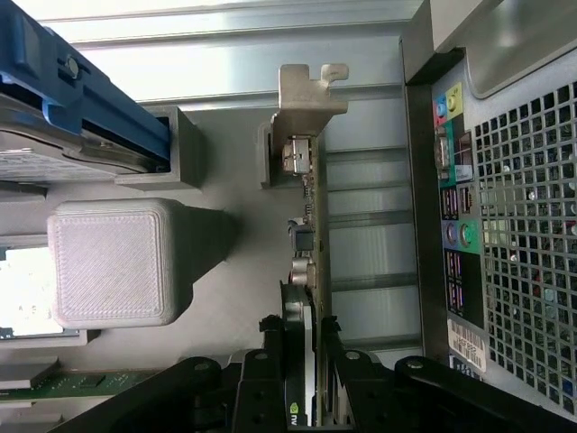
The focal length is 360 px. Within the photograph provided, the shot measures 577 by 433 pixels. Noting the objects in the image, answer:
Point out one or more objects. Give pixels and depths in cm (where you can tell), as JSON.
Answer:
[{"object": "end bracket", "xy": [306, 100], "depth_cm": 12.1}, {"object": "gpu", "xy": [312, 253]}]

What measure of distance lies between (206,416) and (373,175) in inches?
6.73

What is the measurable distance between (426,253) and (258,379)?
0.491ft

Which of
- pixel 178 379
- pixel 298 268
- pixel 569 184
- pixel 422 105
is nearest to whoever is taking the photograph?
pixel 178 379

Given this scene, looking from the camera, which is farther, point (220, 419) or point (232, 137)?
point (232, 137)

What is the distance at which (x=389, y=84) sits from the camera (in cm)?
22.2

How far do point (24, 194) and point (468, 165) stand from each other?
0.243 meters

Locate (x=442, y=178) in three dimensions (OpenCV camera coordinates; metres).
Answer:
(0.087, -0.024, 0.198)

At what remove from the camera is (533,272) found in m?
0.137

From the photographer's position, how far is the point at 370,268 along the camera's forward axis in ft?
0.741

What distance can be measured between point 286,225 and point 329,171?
0.044 metres

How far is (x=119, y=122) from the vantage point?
0.125m

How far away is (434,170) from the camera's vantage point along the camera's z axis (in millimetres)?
206

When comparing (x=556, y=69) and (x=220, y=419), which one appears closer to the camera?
(x=220, y=419)

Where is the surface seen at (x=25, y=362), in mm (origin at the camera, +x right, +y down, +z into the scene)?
(-161, 87, 216)

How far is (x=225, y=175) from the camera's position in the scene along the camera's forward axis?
0.722 ft

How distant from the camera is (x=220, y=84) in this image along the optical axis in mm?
223

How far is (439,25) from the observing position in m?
0.163
